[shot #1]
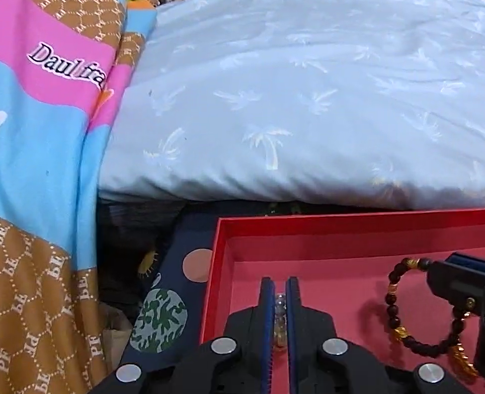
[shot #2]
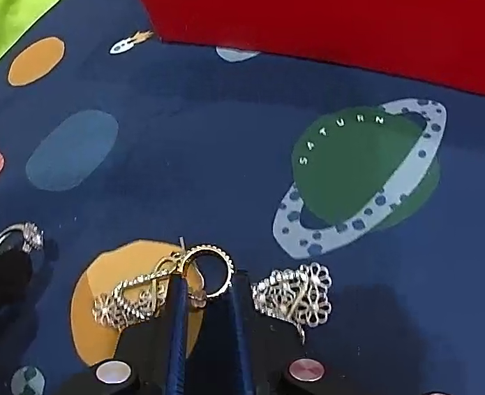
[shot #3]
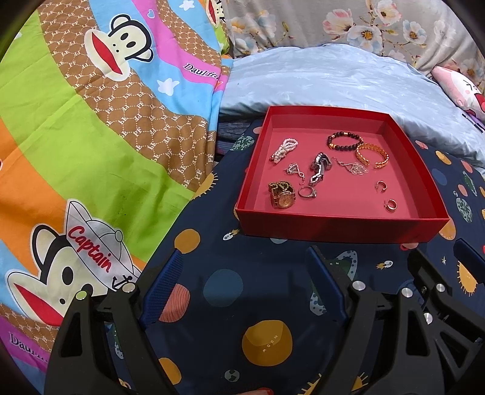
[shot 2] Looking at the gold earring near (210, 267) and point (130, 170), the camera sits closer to the gold earring near (210, 267).
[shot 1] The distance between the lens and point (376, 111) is 0.263 meters.
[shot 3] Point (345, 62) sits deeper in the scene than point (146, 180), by 0.318 meters.
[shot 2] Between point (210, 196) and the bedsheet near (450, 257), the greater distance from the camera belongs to point (210, 196).
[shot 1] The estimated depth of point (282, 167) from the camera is 0.226 meters.
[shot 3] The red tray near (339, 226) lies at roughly 0.152 meters from the camera.
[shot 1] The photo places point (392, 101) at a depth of 0.273 meters.
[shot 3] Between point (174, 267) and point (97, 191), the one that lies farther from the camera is point (97, 191).
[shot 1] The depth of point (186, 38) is 0.445 meters.
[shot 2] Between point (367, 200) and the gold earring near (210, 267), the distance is 0.053 meters.
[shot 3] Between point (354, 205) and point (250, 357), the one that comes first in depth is point (250, 357).
